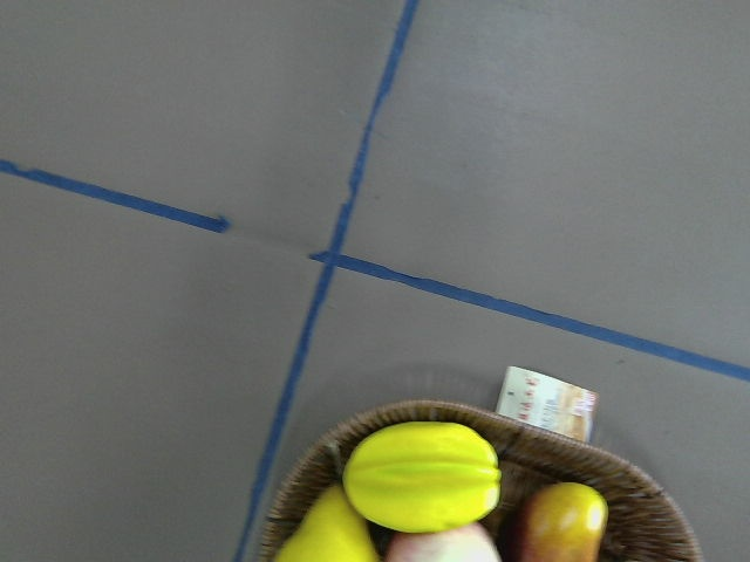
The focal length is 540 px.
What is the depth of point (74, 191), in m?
0.44
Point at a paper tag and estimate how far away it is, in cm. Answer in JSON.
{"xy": [534, 398], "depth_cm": 41.5}
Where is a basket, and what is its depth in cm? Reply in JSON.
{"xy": [649, 529], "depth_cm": 38.9}
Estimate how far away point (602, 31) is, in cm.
44.7
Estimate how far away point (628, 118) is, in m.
0.44
